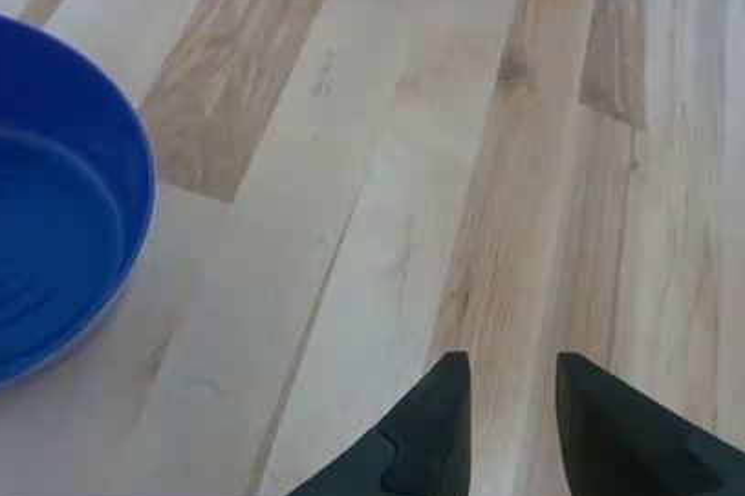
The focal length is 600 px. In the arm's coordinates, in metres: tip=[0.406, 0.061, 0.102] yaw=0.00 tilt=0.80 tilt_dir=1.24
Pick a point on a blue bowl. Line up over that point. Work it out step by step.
Blue bowl: at (11, 163)
Where the gripper would land: (383, 437)
Gap right in the image ≈ -0.132 m
Gap up in the image ≈ 0.084 m
Image right, in the arm's axes = (cos(yaw), sin(yaw)) = (cos(0.00), sin(0.00)) = (1.000, 0.000)
Image up, in the arm's axes = (-sin(yaw), cos(yaw)) = (0.000, 1.000)
Move = gap right * image right + gap up * image up = -0.132 * (1.000, 0.000) + 0.084 * (0.000, 1.000) = (-0.132, 0.084) m
New position = tip + move = (0.406, 0.061) + (-0.132, 0.084) = (0.274, 0.145) m
Length of the move = sqrt((-0.132)^2 + 0.084^2) = 0.156 m
Lined up to begin with (within 0.02 m)? 0.156 >= 0.02, so no
